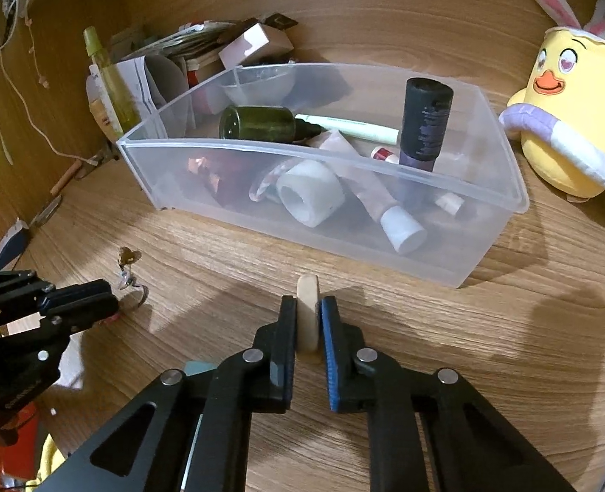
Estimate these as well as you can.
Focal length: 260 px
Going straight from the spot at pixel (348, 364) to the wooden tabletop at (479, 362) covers 9 cm.
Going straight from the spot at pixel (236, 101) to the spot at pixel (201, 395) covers 29 cm.
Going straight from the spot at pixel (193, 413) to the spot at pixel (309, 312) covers 7 cm.
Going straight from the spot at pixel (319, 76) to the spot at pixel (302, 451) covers 28 cm.
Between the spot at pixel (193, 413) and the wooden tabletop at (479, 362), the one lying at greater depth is the wooden tabletop at (479, 362).
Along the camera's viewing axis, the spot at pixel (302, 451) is 9 cm out.
